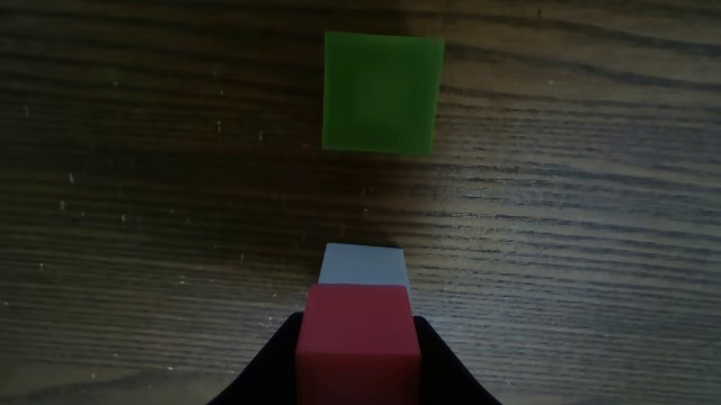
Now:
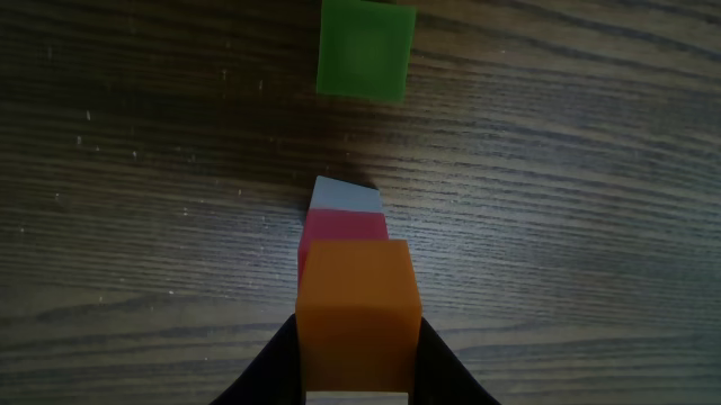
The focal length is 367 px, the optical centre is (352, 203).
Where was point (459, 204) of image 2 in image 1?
[502, 263]
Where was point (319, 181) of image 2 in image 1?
[330, 247]
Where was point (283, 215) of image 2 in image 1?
[293, 281]
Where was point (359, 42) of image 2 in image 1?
[374, 85]
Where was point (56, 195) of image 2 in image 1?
[41, 265]
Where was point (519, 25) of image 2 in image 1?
[570, 50]
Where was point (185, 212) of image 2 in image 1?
[181, 280]
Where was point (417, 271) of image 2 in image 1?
[453, 341]
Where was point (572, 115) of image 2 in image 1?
[641, 153]
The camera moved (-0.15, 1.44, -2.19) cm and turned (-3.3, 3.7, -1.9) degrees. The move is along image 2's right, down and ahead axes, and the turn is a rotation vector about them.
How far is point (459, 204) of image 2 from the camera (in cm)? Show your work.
Same point in image 1: (502, 263)
Lens distortion: small
With the camera's turn undone = (502, 263) rotated by (3.3, -3.7, 1.9) degrees = (472, 245)
Shift in y = 245 - 204 = 41 px
Pixels from centre = 245 - 203 = 42 px
Depth = (focal length × move down - pixels from centre × move ahead) / shift = (367 × 1.44 - 42 × (-2.19)) / 41 = (528.48 - (-91.98)) / 41 = 620.46 / 41 = 15.1 cm
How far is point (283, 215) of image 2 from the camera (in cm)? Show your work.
Same point in image 1: (293, 281)
Lens distortion: small
With the camera's turn undone = (293, 281) rotated by (3.3, -3.7, 1.9) degrees = (267, 258)
Shift in y = 258 - 215 = 43 px
Pixels from centre = 258 - 203 = 55 px
Depth = (focal length × move down - pixels from centre × move ahead) / shift = (367 × 1.44 - 55 × (-2.19)) / 43 = (528.48 - (-120.45)) / 43 = 648.93 / 43 = 15.1 cm
